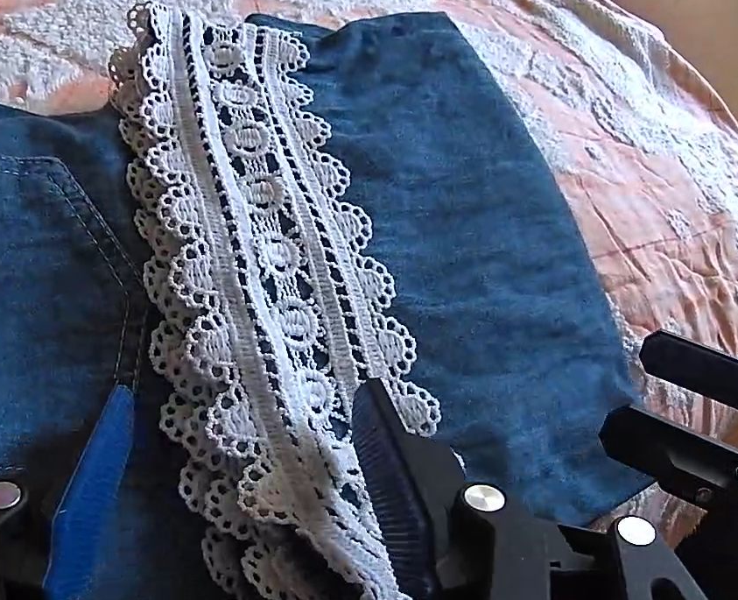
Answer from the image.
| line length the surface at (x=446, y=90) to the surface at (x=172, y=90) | 11.5cm |
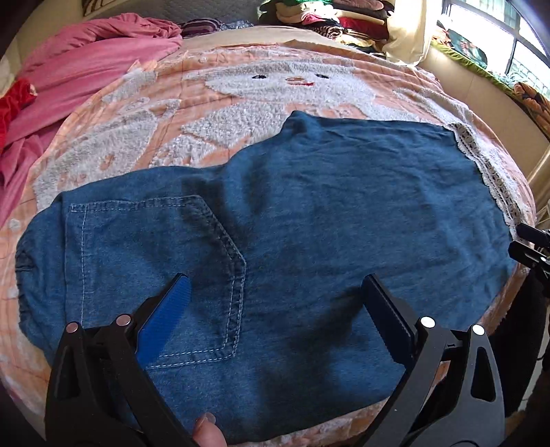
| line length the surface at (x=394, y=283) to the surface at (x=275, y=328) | 7.8cm |
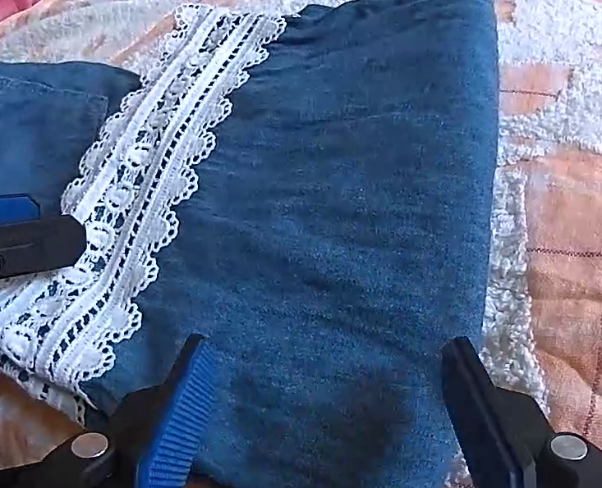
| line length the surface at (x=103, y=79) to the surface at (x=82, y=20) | 20.1cm |
